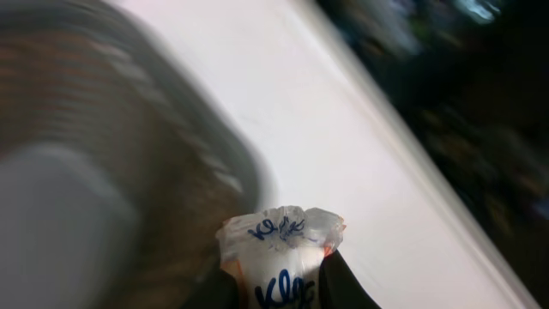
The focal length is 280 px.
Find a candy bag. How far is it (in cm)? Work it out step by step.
Location: (277, 241)
Edges: (221, 257), (323, 257)
Size in pixels = 323 - 221 = 102 px
Actual size ~ 2.8 cm
Distance from the camera = focal length * actual size / size in pixels = 280 * 2.8 / 102 = 7.7 cm
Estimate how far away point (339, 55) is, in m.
0.444
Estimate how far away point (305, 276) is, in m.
0.071
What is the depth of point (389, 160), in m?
0.416
